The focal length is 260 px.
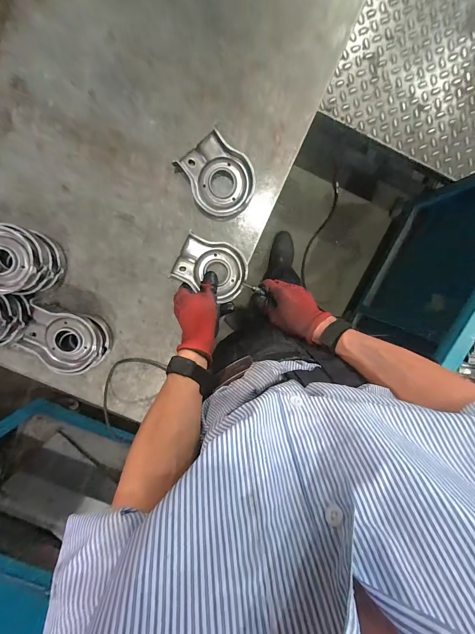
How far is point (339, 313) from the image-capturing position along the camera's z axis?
1270mm

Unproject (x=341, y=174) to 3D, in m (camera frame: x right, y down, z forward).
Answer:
(0.443, -0.609, 1.113)

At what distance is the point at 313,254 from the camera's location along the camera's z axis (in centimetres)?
122.6

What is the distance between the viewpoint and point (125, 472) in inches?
10.46

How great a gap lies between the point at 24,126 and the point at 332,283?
1.152 meters

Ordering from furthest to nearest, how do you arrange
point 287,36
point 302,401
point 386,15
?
point 386,15 → point 287,36 → point 302,401

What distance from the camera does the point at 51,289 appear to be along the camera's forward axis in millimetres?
485

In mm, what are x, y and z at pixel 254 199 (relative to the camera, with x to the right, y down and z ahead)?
(28, -200, 446)

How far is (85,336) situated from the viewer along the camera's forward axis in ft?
1.513

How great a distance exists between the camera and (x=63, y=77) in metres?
0.429

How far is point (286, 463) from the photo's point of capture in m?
0.195

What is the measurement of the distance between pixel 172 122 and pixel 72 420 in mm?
1315

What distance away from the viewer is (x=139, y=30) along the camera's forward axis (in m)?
0.418

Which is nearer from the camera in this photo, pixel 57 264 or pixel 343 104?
pixel 57 264

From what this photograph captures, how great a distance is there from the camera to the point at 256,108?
431 mm

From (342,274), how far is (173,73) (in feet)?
3.313

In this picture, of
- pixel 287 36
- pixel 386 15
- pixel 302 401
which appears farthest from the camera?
pixel 386 15

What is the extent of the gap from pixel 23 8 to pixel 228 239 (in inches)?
19.32

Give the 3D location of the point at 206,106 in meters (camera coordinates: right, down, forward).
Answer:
(-0.051, -0.352, 0.437)

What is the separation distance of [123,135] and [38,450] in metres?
1.324

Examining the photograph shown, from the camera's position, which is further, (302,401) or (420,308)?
(420,308)

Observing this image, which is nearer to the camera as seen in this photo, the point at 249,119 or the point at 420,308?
the point at 249,119

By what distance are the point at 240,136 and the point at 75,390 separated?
1.848 feet
